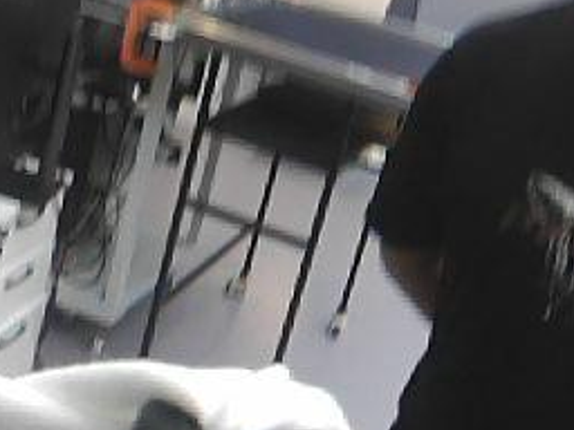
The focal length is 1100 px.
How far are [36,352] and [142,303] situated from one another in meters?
0.61

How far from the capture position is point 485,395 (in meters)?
1.05

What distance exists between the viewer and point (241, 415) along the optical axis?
0.11m

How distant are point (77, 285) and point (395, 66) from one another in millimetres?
1239

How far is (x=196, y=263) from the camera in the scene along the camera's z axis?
394.4cm

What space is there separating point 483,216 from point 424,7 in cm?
500.3

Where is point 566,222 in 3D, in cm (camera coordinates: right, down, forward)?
(23.4, 0.6, 95.8)

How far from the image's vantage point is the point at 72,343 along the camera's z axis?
3406 mm

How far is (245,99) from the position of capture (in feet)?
11.40

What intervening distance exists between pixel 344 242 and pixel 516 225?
4015mm

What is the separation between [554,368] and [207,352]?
2.67m

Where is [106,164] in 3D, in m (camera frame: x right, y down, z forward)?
(-0.563, -0.157, 3.419)

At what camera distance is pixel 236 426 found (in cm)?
11.0

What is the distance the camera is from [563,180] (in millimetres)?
961

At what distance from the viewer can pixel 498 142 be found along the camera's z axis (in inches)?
39.45

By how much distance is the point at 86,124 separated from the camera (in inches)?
131.42

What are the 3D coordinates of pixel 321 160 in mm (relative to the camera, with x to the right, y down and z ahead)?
(98, -156, 3154)
